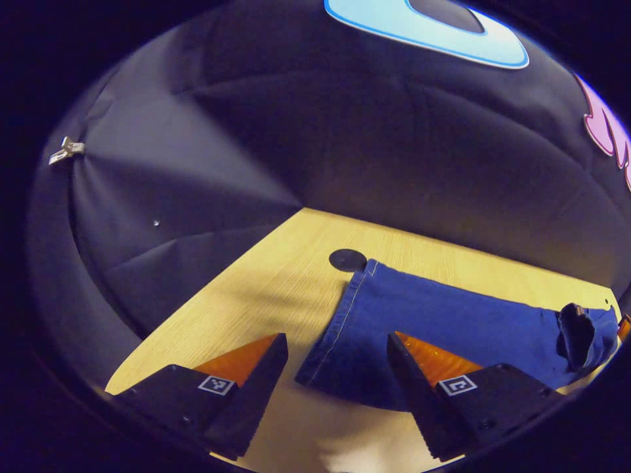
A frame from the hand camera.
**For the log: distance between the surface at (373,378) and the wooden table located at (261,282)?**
17.4 centimeters

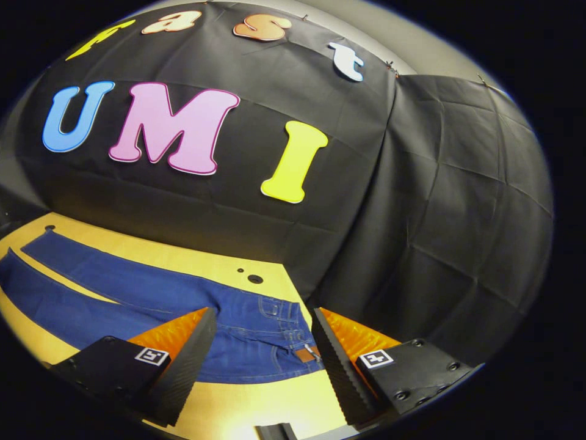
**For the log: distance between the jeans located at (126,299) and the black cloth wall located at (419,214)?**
103.2 centimeters

